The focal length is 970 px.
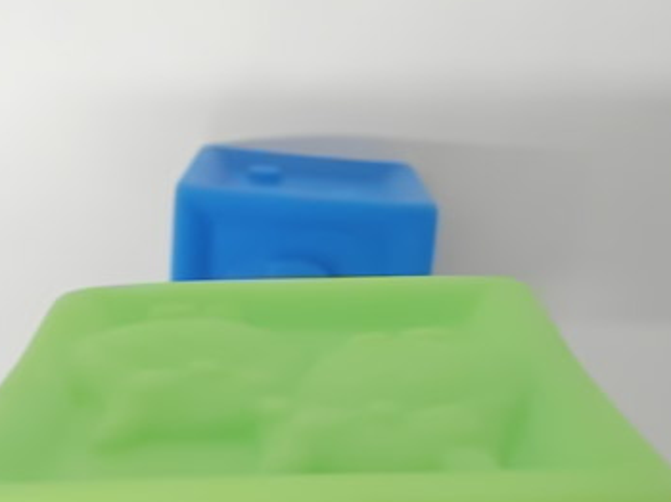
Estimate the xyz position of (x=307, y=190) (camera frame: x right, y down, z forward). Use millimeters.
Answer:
(-6, -13, 205)

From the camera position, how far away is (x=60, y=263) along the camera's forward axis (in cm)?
25.4

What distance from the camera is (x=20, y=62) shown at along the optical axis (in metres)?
0.242

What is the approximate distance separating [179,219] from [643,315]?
131 mm

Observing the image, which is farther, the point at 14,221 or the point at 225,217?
the point at 14,221

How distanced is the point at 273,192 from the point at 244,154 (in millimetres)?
44

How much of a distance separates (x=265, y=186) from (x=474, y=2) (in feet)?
0.252

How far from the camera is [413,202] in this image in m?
0.199

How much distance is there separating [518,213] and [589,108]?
31 mm

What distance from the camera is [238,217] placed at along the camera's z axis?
0.656 ft

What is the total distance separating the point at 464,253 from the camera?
0.254 m

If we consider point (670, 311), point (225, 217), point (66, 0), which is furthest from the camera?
point (670, 311)

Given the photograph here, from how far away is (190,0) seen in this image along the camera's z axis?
0.240 metres

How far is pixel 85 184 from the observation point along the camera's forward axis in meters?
0.249

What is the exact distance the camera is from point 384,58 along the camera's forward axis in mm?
243

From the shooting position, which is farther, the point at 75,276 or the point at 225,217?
the point at 75,276

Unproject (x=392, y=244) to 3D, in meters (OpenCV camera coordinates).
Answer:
(0.012, -0.001, 0.201)

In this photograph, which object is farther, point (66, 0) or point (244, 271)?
point (66, 0)

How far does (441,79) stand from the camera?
245 millimetres

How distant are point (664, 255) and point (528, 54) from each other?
64mm

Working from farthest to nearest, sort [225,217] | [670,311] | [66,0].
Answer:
[670,311] → [66,0] → [225,217]

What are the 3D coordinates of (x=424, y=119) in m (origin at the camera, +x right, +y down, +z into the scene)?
(0.022, -0.033, 0.247)

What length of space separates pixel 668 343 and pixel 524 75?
0.082m
